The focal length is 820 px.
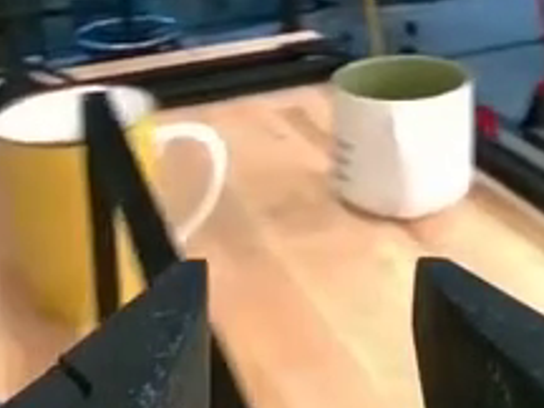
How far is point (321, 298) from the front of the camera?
0.49 metres

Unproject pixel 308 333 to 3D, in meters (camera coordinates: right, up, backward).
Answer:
(0.020, -0.072, -0.462)

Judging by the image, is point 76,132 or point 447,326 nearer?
point 447,326

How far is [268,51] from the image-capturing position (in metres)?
0.89

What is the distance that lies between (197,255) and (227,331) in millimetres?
88

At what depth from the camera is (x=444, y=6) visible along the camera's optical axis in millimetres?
4023

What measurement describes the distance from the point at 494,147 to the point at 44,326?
0.37m

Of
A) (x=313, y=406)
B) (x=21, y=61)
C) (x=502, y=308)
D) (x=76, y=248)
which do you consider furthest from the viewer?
(x=21, y=61)

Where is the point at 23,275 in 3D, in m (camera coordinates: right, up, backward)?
(-0.163, -0.047, -0.532)

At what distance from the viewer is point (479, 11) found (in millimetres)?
3945

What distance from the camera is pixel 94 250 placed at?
1.045ft

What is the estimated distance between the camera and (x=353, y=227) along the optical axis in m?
0.56

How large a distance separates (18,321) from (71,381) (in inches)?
17.29

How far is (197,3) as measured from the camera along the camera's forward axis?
11.606 ft

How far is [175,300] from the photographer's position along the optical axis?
0.09 meters

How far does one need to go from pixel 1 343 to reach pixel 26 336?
0.048ft

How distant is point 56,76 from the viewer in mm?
817

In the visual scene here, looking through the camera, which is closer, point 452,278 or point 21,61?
point 452,278

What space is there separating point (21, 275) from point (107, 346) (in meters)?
0.48

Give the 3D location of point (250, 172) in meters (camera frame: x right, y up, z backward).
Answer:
(-0.018, 0.026, -0.653)

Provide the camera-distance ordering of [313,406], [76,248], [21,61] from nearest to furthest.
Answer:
[313,406], [76,248], [21,61]
